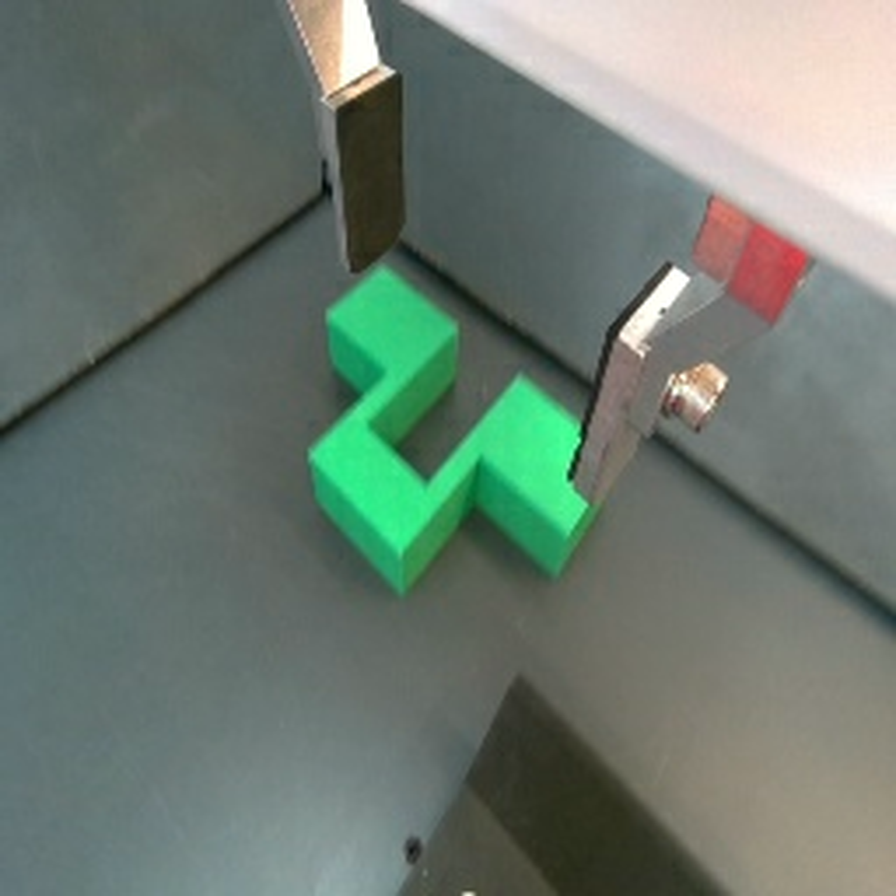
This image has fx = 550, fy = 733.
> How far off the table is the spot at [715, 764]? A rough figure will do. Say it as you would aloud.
zero centimetres
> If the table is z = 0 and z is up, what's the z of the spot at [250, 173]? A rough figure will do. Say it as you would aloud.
three centimetres
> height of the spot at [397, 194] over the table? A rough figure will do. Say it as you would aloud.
fourteen centimetres
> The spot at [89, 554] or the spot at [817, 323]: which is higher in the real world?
the spot at [817, 323]
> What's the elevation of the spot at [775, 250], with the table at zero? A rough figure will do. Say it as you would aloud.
nineteen centimetres
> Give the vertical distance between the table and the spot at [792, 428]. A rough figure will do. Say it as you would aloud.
three centimetres
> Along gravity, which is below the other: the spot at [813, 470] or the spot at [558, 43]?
the spot at [813, 470]
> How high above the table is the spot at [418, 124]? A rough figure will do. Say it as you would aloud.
five centimetres
